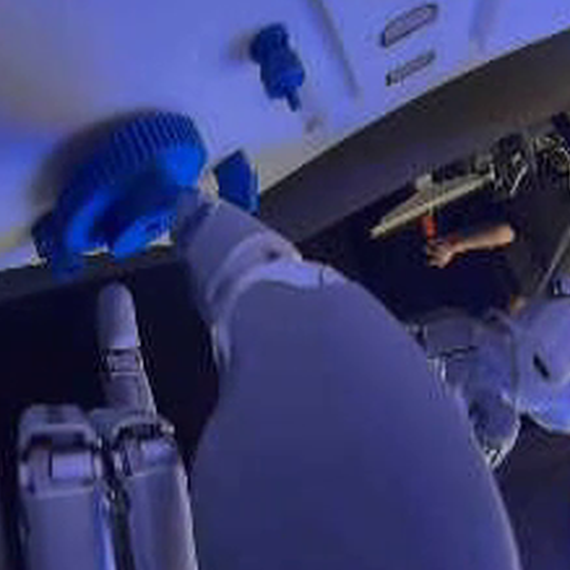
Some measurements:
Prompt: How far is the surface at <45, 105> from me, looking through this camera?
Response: 3.1 inches

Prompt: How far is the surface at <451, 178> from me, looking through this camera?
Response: 58.3 inches

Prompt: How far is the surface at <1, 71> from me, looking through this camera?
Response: 2.4 inches

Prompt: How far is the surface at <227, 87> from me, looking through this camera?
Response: 4.8 inches

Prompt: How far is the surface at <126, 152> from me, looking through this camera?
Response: 4.2 inches

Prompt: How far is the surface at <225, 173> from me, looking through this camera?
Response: 6.9 inches

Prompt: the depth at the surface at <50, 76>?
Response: 2.8 inches

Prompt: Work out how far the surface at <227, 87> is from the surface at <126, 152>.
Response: 1.6 inches

